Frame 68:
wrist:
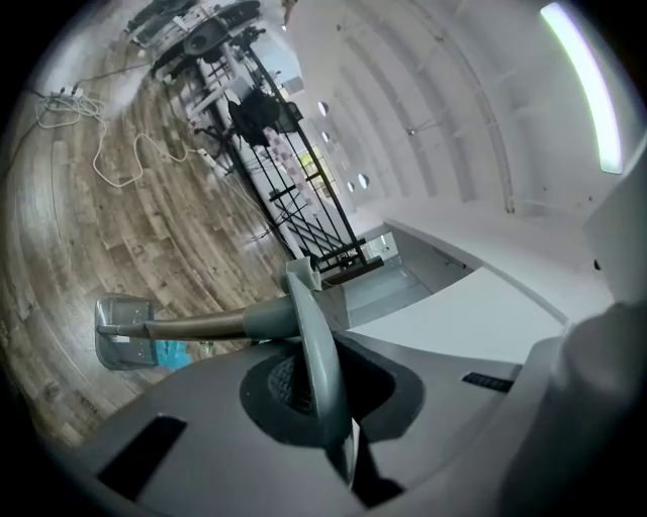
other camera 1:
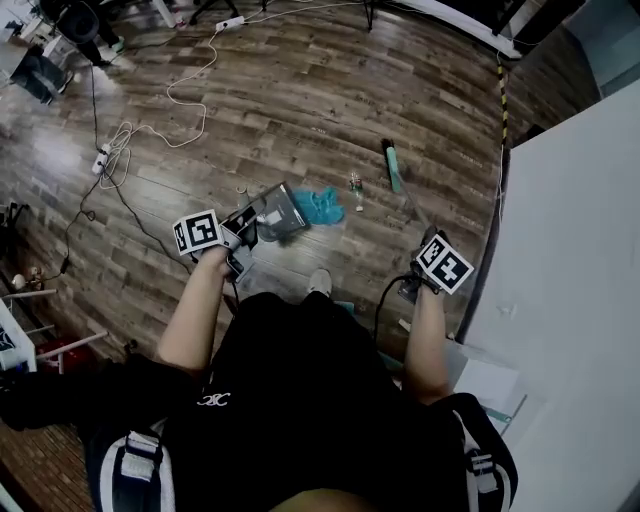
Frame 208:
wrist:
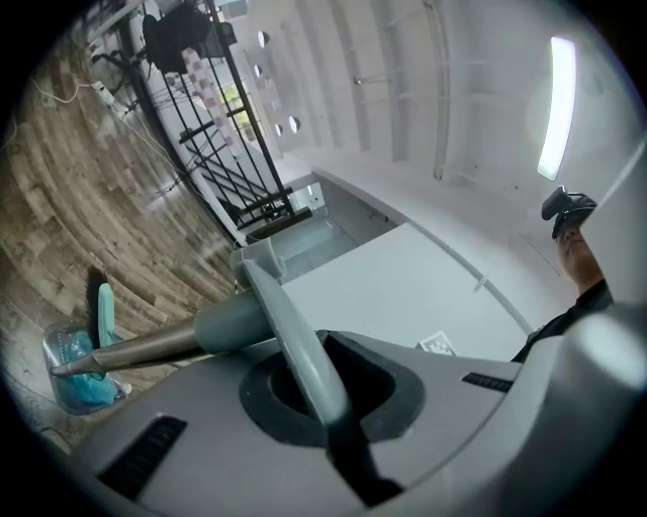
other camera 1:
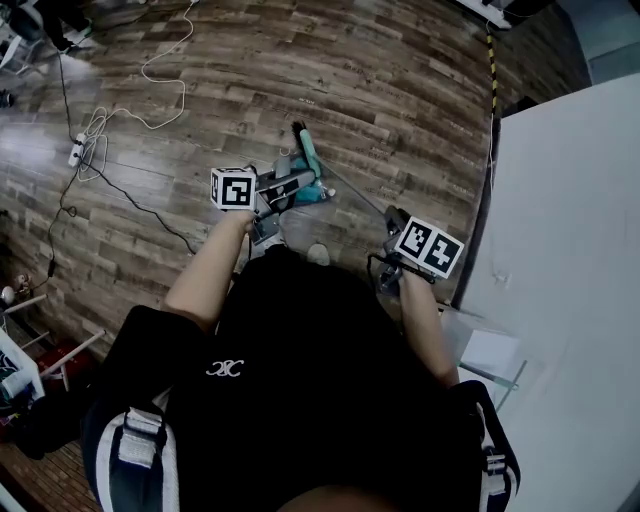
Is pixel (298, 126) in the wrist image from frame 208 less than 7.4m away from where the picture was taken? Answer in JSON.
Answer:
{"result": true}
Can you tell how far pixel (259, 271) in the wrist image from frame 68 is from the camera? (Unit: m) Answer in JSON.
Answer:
{"result_m": 1.46}
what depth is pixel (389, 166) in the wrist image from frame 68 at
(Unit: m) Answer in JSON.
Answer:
{"result_m": 4.61}
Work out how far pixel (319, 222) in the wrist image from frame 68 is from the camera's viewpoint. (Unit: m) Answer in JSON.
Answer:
{"result_m": 2.49}
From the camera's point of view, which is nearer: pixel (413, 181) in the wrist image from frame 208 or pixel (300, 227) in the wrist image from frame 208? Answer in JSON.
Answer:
{"result": "pixel (413, 181) in the wrist image from frame 208"}
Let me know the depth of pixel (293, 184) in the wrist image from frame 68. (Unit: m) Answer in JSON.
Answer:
{"result_m": 2.17}
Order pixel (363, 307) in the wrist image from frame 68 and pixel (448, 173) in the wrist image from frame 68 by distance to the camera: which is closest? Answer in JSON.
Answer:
{"result": "pixel (448, 173) in the wrist image from frame 68"}
